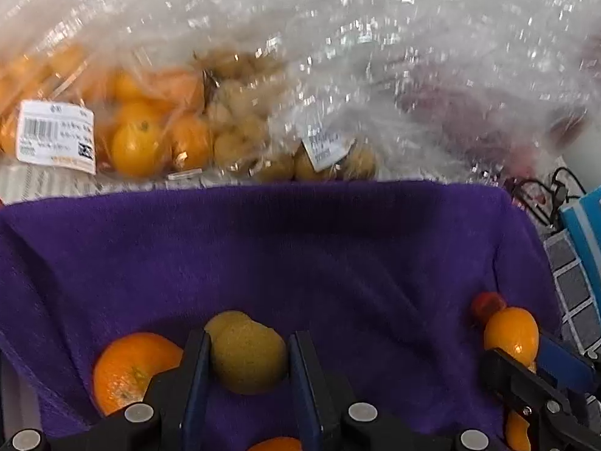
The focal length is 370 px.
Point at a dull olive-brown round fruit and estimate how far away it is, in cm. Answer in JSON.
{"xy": [303, 165], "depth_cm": 21.2}
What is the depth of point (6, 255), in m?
0.139
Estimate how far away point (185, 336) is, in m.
0.169
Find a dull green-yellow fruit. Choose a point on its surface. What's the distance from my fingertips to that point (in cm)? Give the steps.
Where the fingertips would meet: at (247, 343), depth ≈ 13.1 cm
Dull green-yellow fruit: at (249, 361), depth ≈ 10.9 cm
Ahead = object depth - fingertip depth = 10.9 - 13.1 = -2.2 cm
Right of the fingertips ≈ 0.1 cm
Down from the fingertips ≈ 0.0 cm
Straight-line distance = √(ahead² + right² + down²) = √((-2.2)² + 0.1² + 0.0²) = 2.2 cm
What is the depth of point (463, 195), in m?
0.211
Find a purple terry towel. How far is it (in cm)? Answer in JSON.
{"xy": [381, 270], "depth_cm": 20.2}
